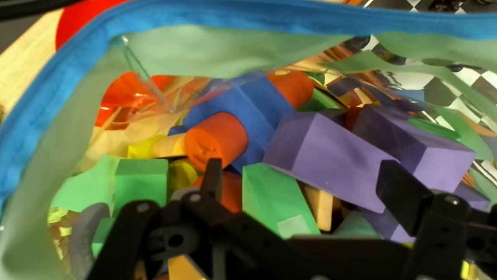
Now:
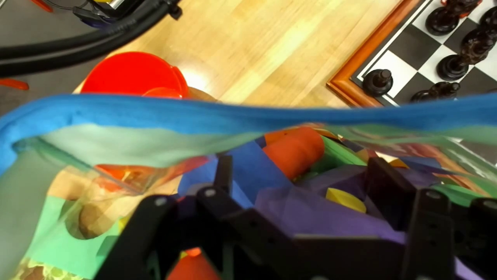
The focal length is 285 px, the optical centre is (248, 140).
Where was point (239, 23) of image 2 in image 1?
out of view
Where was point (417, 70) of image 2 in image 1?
hidden
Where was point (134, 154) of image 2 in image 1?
[209, 61]
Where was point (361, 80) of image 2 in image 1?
hidden
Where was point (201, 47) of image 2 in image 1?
out of view
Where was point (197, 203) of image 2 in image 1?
on the gripper
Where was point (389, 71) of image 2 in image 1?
hidden
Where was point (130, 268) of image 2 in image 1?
on the gripper
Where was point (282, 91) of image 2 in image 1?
hidden
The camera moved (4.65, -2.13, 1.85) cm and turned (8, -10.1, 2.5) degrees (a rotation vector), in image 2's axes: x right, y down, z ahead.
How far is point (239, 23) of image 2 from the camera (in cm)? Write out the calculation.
Same point in image 1: out of view, so can't triangulate
Depth ~ 38.7 cm
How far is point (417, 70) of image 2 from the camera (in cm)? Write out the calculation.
Same point in image 1: hidden, so can't triangulate
Depth ~ 31.7 cm
